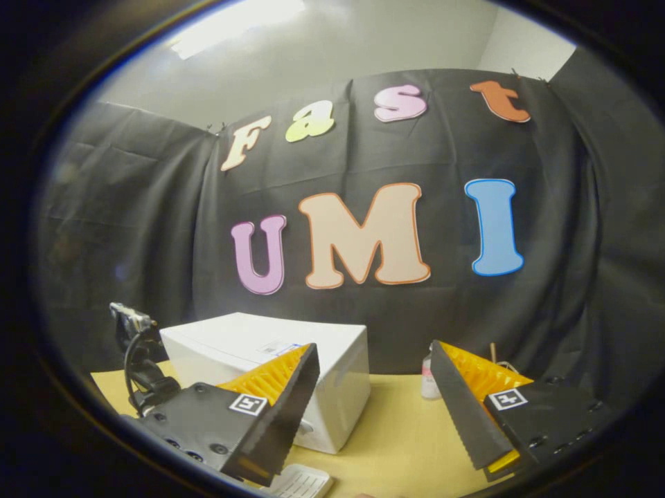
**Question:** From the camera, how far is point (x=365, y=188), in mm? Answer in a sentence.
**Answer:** Seen from the camera, point (x=365, y=188) lies at a depth of 613 millimetres.

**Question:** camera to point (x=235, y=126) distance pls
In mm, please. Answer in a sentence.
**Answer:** Measured from the camera, point (x=235, y=126) is 966 millimetres away.

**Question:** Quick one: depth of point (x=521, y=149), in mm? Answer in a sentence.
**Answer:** From the look of it, point (x=521, y=149) is 420 millimetres from the camera.

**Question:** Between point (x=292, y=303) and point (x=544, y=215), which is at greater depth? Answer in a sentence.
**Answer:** Between point (x=292, y=303) and point (x=544, y=215), the object deeper in the scene is point (x=292, y=303).

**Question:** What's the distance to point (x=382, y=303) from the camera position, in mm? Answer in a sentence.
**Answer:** The depth of point (x=382, y=303) is 567 millimetres.

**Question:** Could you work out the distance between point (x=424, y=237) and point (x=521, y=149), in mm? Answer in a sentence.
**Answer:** The distance separating point (x=424, y=237) and point (x=521, y=149) is roughly 467 millimetres.

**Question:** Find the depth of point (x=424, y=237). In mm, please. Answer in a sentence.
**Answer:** The distance between the camera and point (x=424, y=237) comes out to 535 millimetres.

